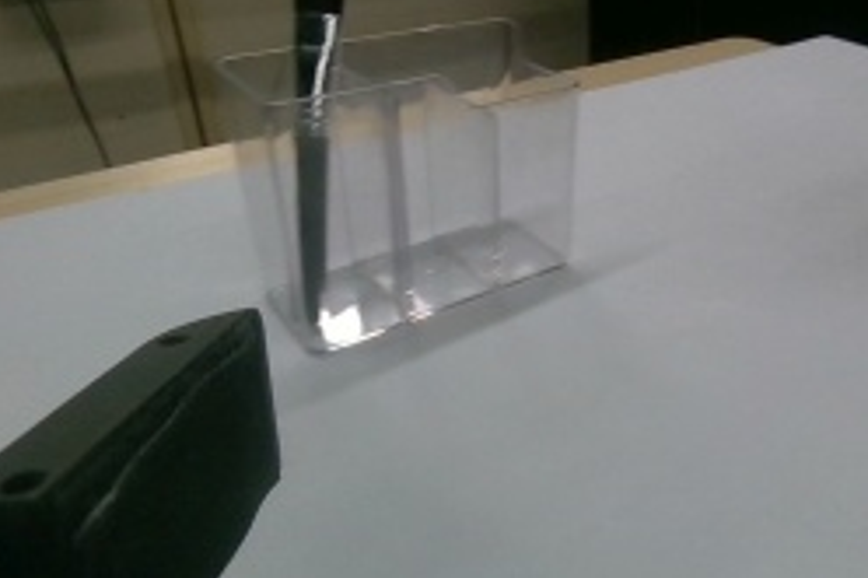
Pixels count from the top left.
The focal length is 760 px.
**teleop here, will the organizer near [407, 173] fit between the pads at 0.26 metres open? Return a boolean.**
True

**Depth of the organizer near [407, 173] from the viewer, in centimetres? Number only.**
27.5

